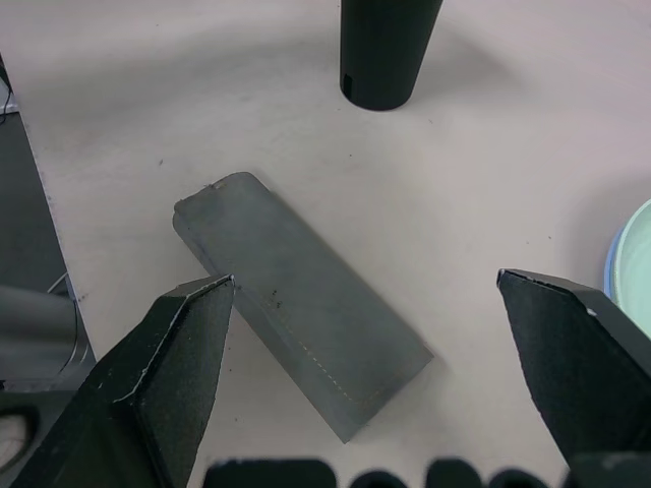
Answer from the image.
- Does the surface at <193, 244> or the surface at <319, 164> sit farther from the camera?
- the surface at <319, 164>
- Depth-wise, how much farther is the surface at <366, 225> than the surface at <614, 313>? Answer in inches. A rough figure will do.
- 7 inches
- Is the camera closer to the surface at <140, 72> than to the surface at <448, 291>?
- no
- What is the depth value of the surface at <272, 342>? Answer in inches. A rough figure will do.
- 7 inches
- Determine the distance from the surface at <193, 244> to the surface at <366, 225>. Answer in inches. A rough figure will do.
- 4 inches
- What's the as-the-crow-flies distance from the surface at <448, 291> to the surface at <319, 164>? Answer in inches. A rough figure will do.
- 4 inches
